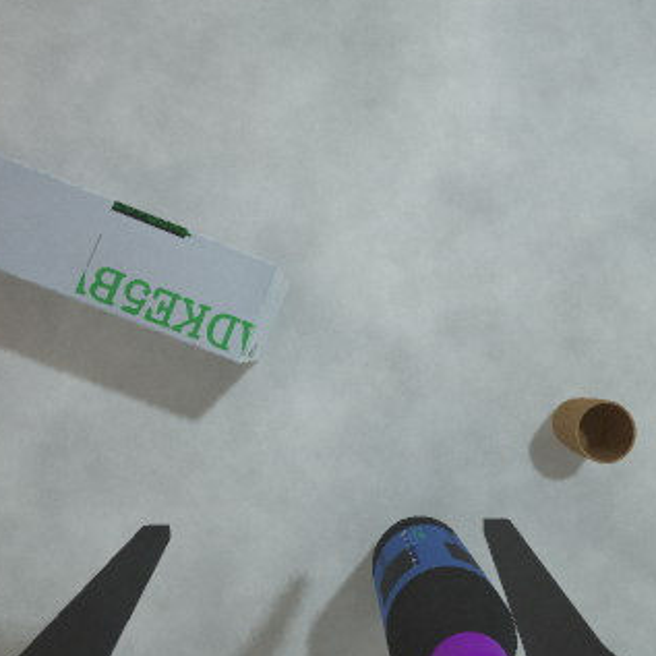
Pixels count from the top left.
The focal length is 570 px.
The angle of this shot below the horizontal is 88°.
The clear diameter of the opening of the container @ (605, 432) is 28 mm.
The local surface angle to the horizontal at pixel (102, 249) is 0°.
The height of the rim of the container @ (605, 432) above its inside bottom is 28 mm.
